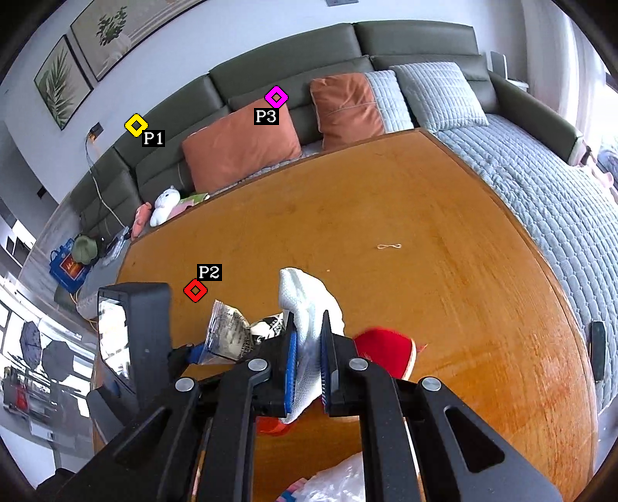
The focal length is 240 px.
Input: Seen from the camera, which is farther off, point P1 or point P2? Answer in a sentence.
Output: Of point P1 and point P2, the one farther from the camera is point P1.
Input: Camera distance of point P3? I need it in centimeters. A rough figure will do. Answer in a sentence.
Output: Looking through the camera, point P3 is about 87 cm away.
